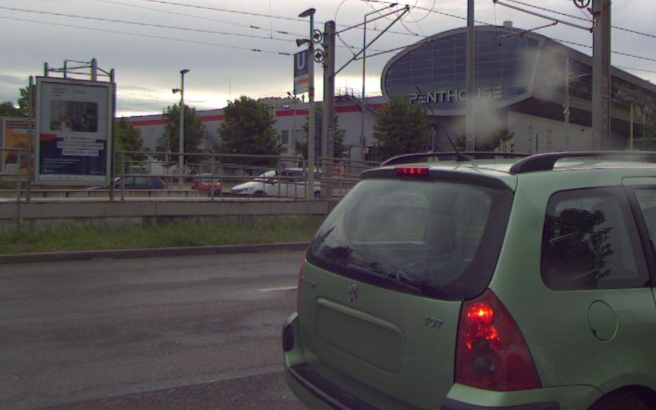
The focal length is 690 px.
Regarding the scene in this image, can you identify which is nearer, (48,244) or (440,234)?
(440,234)

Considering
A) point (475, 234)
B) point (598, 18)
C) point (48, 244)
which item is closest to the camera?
point (475, 234)

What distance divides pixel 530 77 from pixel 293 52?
63.7 m

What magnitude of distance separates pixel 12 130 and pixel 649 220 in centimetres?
2161

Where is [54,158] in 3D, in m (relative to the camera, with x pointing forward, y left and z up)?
(12.73, 4.94, 0.83)

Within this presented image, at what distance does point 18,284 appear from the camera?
26.2 ft

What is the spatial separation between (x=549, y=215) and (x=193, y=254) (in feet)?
26.5

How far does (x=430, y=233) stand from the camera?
245 centimetres

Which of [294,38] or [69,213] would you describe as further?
[294,38]

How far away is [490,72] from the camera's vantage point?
7680 centimetres

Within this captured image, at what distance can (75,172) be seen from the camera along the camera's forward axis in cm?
1288

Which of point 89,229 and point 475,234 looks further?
point 89,229

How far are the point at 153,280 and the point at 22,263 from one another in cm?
227

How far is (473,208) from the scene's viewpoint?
8.51 feet

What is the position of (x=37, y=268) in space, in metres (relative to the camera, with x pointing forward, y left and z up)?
(9.03, 3.68, -0.77)

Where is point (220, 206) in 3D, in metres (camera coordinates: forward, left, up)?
(14.12, 2.16, -0.03)

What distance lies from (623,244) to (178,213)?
36.8 ft

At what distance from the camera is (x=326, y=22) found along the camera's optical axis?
28693 millimetres

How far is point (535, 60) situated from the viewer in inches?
2910

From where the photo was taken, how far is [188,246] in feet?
36.9

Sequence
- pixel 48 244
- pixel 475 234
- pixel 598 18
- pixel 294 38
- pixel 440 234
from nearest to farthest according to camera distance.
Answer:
pixel 440 234 → pixel 475 234 → pixel 48 244 → pixel 294 38 → pixel 598 18

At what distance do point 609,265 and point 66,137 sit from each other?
11357 mm

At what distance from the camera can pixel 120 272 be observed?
870cm
